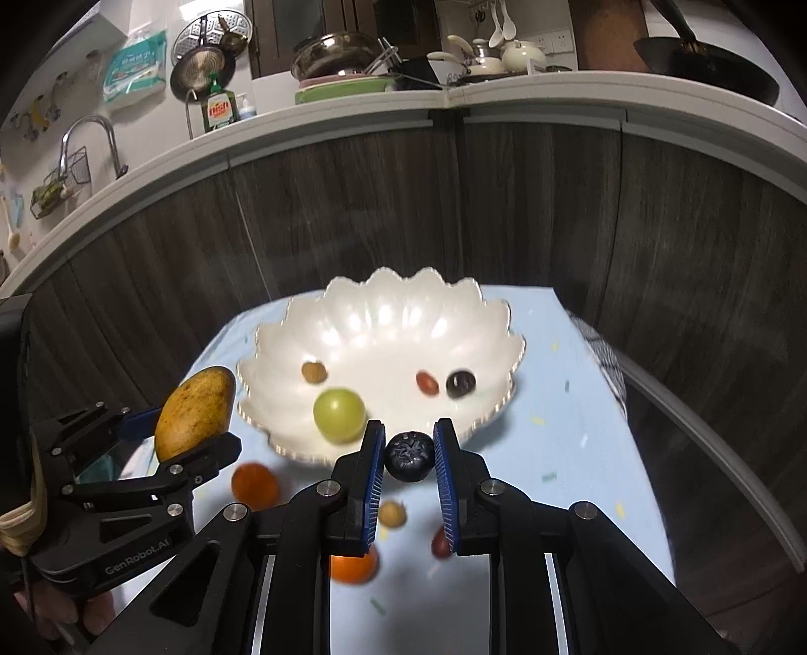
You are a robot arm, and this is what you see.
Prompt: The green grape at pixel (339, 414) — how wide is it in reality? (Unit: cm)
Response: 5 centimeters

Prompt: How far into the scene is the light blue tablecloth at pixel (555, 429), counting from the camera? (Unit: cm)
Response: 26 centimeters

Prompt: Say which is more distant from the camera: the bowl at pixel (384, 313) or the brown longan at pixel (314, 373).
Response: the bowl

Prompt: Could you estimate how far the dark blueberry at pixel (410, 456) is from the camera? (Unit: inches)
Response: 4 inches

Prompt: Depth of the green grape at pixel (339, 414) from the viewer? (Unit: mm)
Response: 256 millimeters

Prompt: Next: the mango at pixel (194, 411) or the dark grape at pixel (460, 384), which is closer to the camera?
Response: the mango

